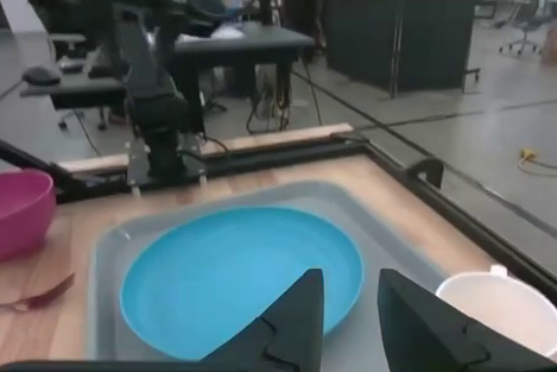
Input: Up or down from the gripper's aim in the wrist cam: how far to the teal-handled spoon?
Output: Down 7.0 inches
Input: What's the lateral misalignment of the teal-handled spoon relative to the jaws?
Output: Left 12.4 inches
Input: In the direction the gripper is pointing, how far off is the teal-handled spoon?
Output: Approx. 10.2 inches
